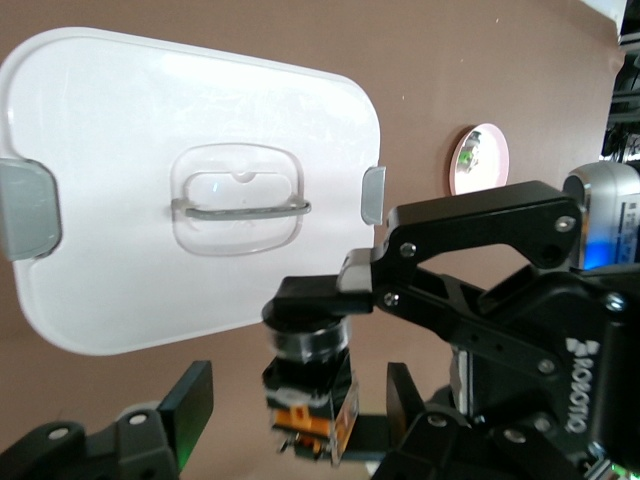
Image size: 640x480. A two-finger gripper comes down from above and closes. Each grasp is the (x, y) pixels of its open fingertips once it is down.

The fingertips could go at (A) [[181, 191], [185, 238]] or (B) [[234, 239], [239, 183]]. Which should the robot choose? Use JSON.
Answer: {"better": "B", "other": "off_balance"}

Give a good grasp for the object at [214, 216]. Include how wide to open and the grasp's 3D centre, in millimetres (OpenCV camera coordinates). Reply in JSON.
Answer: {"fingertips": [[254, 194], [254, 226]], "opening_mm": 27, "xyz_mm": [-58, -29, 329]}

